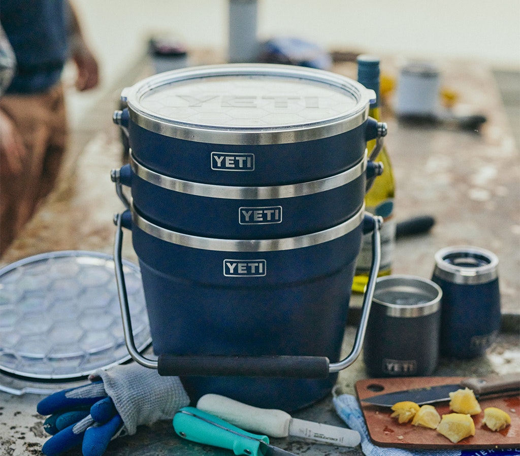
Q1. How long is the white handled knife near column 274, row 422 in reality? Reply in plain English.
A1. Probably 0.178 meters.

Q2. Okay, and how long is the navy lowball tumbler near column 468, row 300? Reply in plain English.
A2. around 0.133 meters

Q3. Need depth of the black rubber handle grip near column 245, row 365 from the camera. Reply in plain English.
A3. It's 1.033 meters away.

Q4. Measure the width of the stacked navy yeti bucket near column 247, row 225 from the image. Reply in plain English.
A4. About 0.267 meters across.

